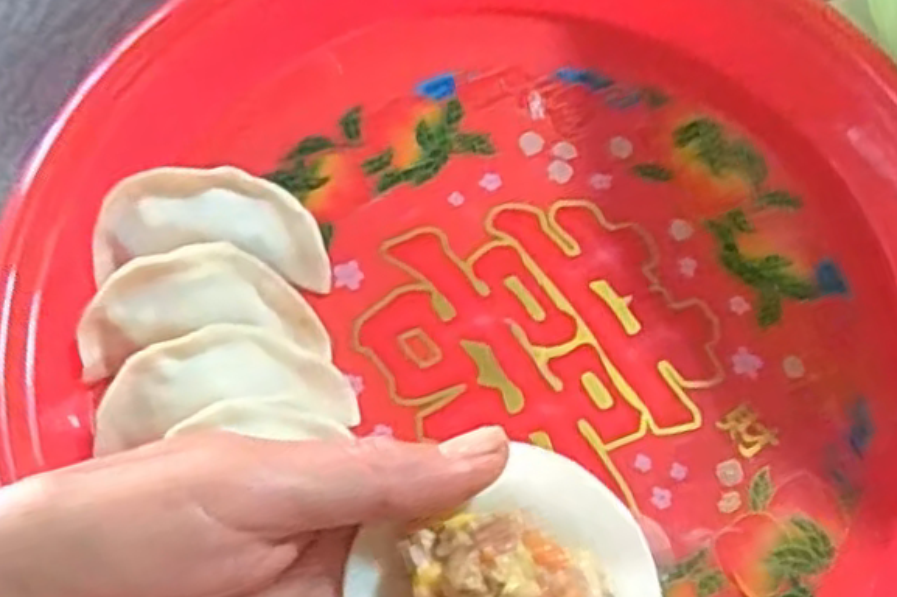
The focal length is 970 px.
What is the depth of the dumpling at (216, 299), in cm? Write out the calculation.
Edge pixels: (77, 347), (323, 325)
Real size ~ 8.0 cm
Size in the image = sqrt((323 - 77)**2 + (347 - 325)**2) = 247 px
Depth = focal length * real size / size in the image = 970 * 8.0 / 247 = 31.4 cm
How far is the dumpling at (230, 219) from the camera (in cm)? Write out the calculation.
Edge pixels: (93, 234), (325, 243)
Real size ~ 7.7 cm
Size in the image = sqrt((325 - 93)**2 + (243 - 234)**2) = 232 px
Depth = focal length * real size / size in the image = 970 * 7.7 / 232 = 32.2 cm
